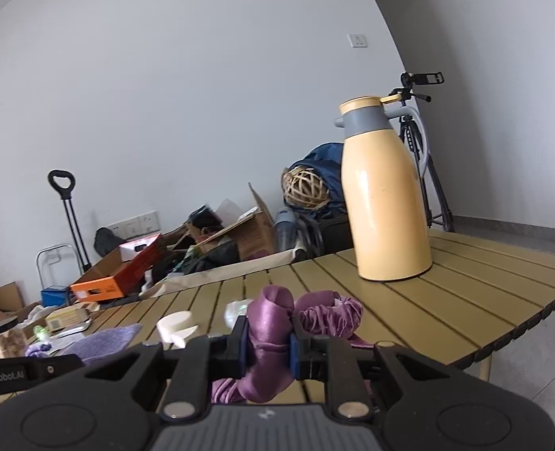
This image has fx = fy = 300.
**Question:** Not the pixel distance, the real one: how far is the purple satin cloth at pixel <270, 324> from the spot at pixel <292, 130>, in m?
**Answer:** 1.3

**Question:** Can you tell how far the purple satin cloth at pixel <270, 324> is from the camera, in m?
**Answer:** 0.1

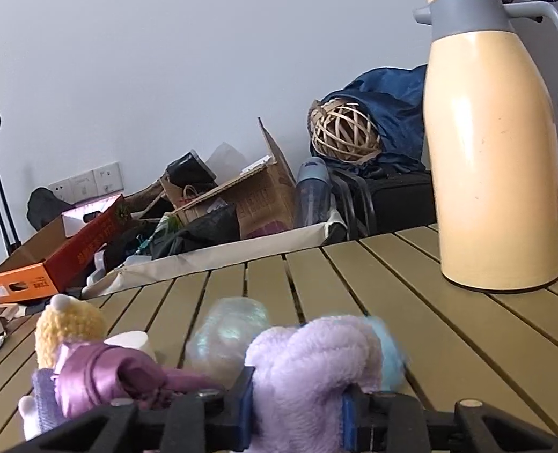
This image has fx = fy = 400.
**Question:** Not the pixel distance, the real one: how far is the yellow thermos jug at pixel <494, 137> from the fluffy lilac scrunchie at pixel <311, 378>, in m?
**Answer:** 0.3

**Question:** Can you tell how far the yellow thermos jug at pixel <494, 137> is from the camera, in m?
**Answer:** 0.3

